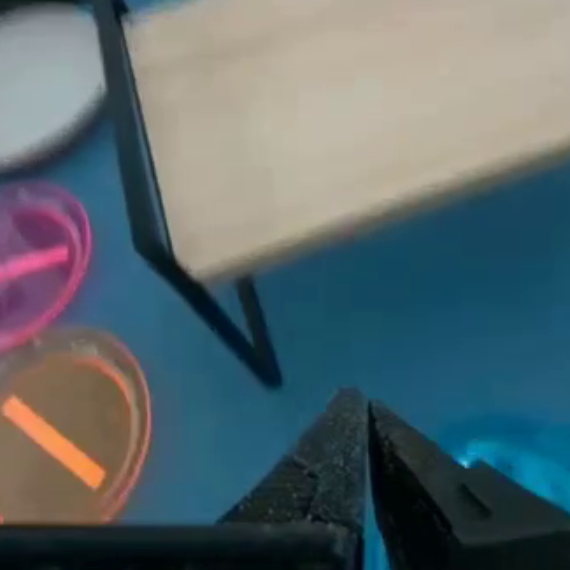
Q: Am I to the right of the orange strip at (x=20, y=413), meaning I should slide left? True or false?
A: true
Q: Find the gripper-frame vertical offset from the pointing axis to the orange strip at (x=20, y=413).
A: down 14.9 cm
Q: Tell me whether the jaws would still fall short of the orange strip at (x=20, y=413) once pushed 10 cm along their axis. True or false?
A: true
